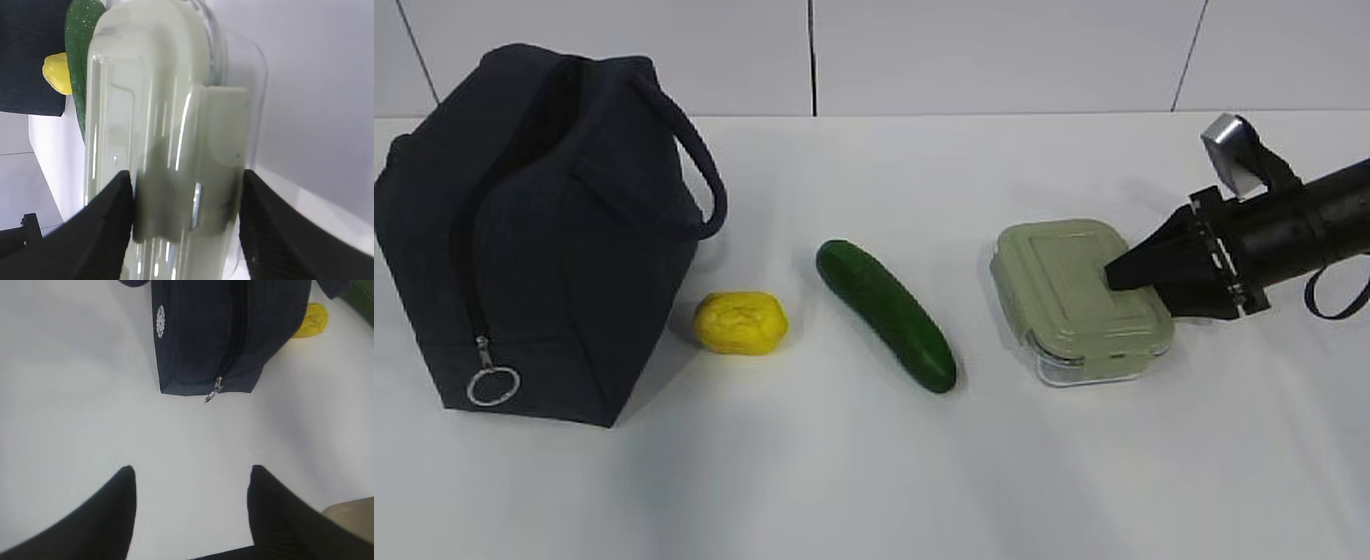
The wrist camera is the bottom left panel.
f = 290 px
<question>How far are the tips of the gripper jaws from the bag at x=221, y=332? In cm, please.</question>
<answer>19.0</answer>
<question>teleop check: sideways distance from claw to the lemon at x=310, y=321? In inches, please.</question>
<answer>6.4 right</answer>
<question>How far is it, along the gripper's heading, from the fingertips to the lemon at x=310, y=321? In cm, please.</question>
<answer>31.5</answer>
